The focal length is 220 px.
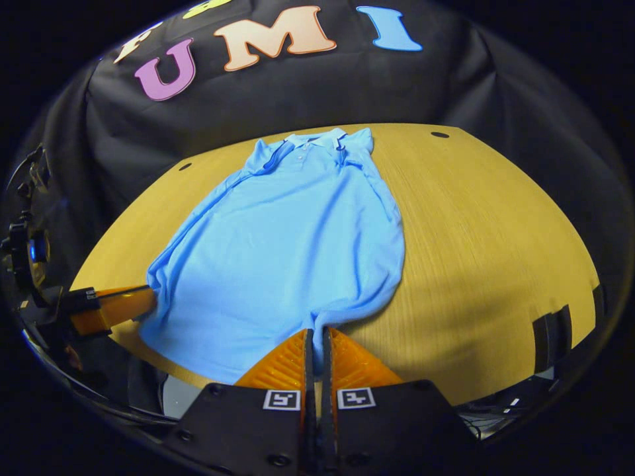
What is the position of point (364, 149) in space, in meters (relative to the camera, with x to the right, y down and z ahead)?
(0.095, -0.205, 0.392)

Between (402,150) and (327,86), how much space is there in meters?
0.364

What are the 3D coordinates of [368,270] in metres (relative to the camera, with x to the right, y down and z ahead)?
(0.048, 0.035, 0.195)

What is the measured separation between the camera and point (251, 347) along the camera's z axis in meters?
0.159

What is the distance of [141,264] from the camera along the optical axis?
0.877 ft

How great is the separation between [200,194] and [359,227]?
347 millimetres

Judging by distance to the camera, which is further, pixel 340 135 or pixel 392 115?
pixel 392 115

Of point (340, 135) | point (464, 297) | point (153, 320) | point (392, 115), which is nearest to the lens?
point (464, 297)

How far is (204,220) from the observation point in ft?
1.024

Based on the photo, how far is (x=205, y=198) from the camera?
357 mm

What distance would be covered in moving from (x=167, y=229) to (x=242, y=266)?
0.226 metres

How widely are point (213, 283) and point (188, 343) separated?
0.085m

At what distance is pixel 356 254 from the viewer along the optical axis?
214 millimetres

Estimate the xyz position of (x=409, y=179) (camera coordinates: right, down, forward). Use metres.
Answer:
(0.148, -0.107, 0.306)

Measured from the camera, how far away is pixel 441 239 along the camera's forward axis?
208 mm

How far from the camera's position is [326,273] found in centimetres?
20.5

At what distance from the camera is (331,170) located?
352 millimetres

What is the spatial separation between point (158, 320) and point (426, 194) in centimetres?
40.2

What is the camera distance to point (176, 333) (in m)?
0.170

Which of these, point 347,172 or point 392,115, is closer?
point 347,172

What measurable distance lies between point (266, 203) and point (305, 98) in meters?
0.491

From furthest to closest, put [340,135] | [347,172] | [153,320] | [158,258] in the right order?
1. [340,135]
2. [347,172]
3. [158,258]
4. [153,320]

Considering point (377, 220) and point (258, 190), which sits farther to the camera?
point (258, 190)
